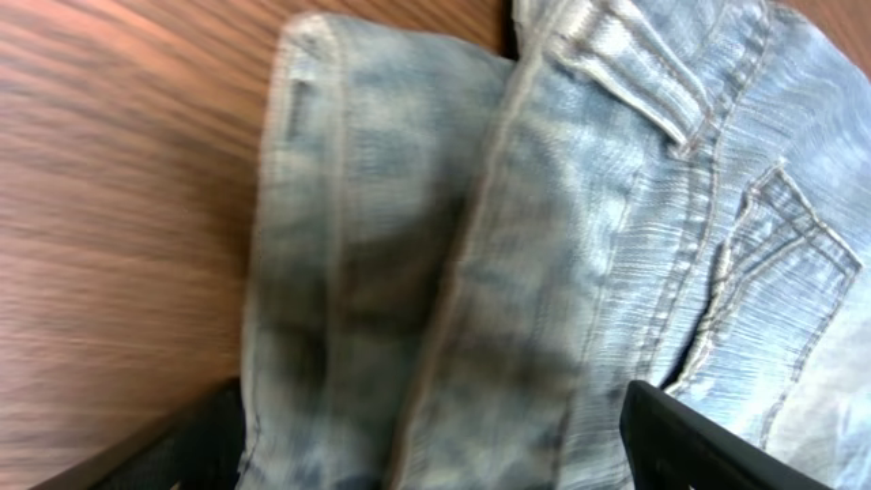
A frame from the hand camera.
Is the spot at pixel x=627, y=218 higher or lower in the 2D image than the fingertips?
Higher.

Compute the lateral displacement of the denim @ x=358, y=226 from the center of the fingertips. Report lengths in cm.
1.6 centimetres to the left.

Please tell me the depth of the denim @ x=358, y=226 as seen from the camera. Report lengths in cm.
9.9 centimetres.

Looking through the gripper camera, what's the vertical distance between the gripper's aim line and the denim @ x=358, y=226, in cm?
3.2 centimetres up.

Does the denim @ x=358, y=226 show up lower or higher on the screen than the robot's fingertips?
Higher.

